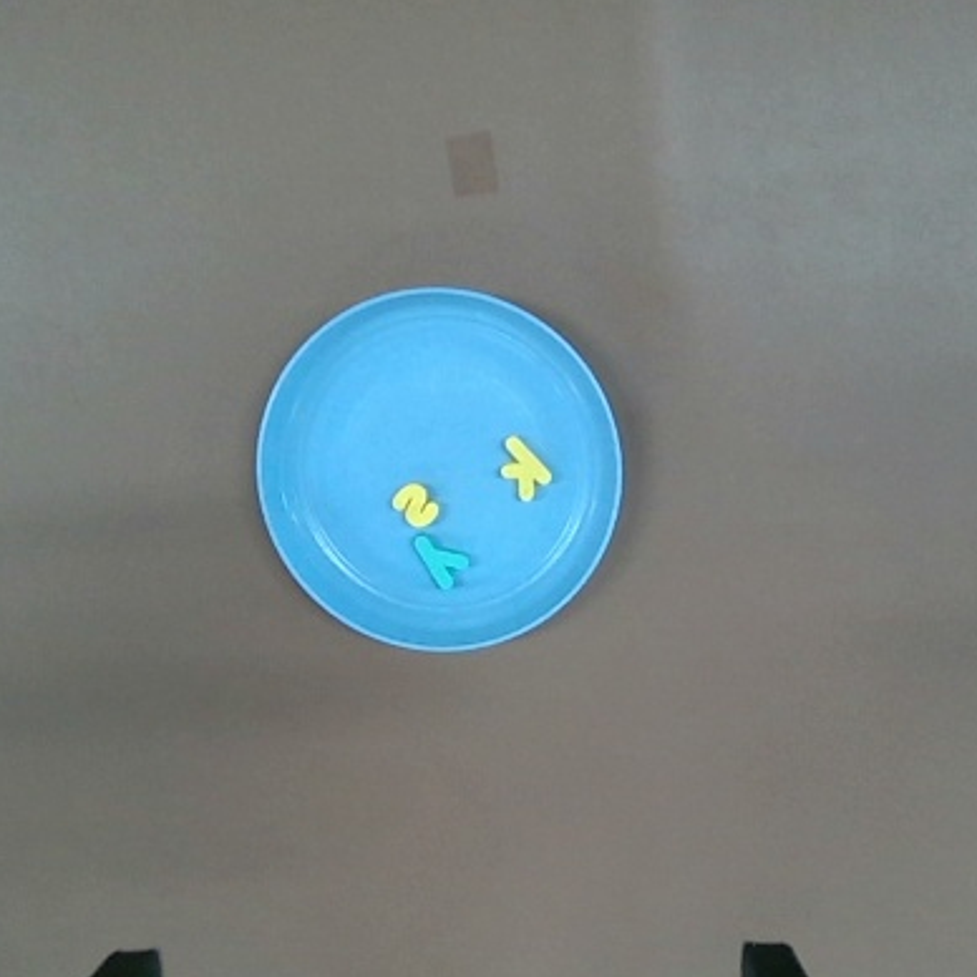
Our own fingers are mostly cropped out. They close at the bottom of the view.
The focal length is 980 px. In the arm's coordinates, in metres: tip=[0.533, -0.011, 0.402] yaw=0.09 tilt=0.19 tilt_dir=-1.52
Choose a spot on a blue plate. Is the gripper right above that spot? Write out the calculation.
Blue plate: pixel (441, 457)
Going straight down, the gripper lands at: (504, 508)
Offset right in the image ≈ -0.035 m
Offset up in the image ≈ 0.029 m
Image right, in the arm's axes = (cos(yaw), sin(yaw)) = (cos(0.09), sin(0.09)) = (0.996, 0.090)
Image up, in the arm's axes = (-sin(yaw), cos(yaw)) = (-0.090, 0.996)
Move = offset right * image right + offset up * image up = -0.035 * (0.996, 0.090) + 0.029 * (-0.090, 0.996) = (-0.037, 0.026) m
Target = tip + move = (0.533, -0.011) + (-0.037, 0.026) = (0.496, 0.015) m
Length of the move = sqrt((-0.037)^2 + 0.026^2) = 0.045 m
Lined up (within 0.02 m)? 0.045 >= 0.02, so no
